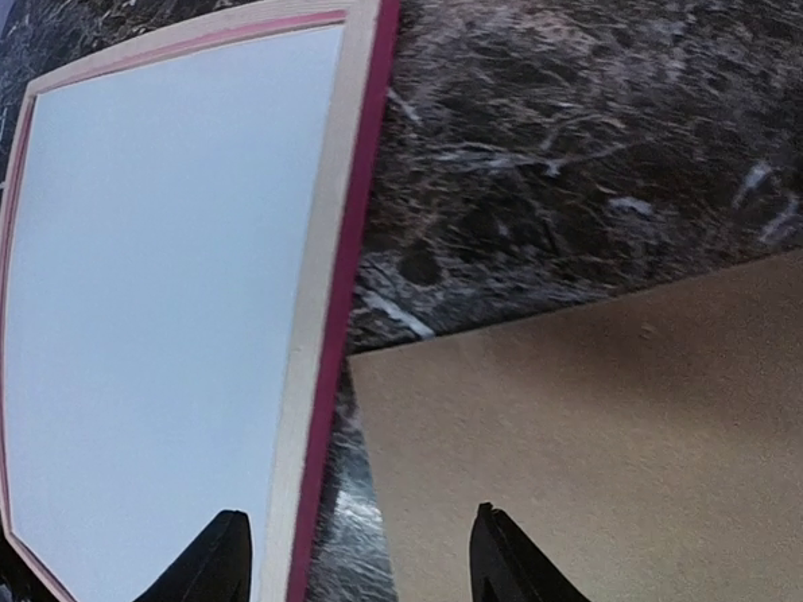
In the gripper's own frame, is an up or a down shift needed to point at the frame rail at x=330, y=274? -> up
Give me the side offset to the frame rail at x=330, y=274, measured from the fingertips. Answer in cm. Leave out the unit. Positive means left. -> 1.1
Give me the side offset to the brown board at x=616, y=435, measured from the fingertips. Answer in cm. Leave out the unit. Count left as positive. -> -8.8
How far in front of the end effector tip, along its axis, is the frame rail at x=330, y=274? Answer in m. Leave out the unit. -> 0.092
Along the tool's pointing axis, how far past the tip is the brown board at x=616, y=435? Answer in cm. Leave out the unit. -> 4.3
